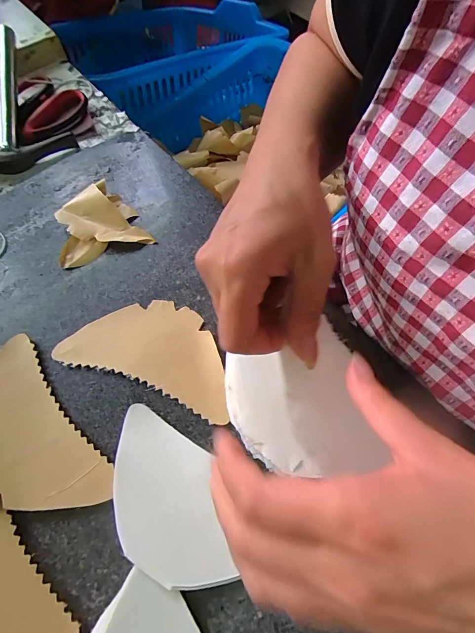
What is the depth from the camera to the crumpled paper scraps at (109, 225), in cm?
34.1
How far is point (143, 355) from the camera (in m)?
0.284
